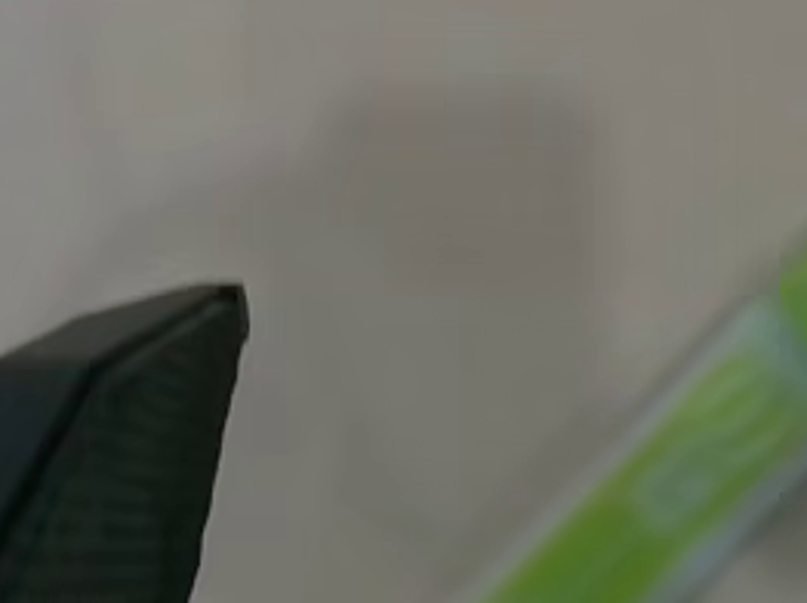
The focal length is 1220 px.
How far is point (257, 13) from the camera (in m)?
0.251
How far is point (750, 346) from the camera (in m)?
0.193
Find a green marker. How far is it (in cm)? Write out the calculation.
Pixel: (722, 447)
Opposite edges: (653, 395), (772, 512)
Apparent span = sqrt((772 - 653)^2 + (512 - 395)^2) = 167 px
Actual span ≈ 2.6 cm
Depth = focal length * actual span / apparent span = 1220 * 2.6 / 167 = 19.0 cm
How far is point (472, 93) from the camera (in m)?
0.228
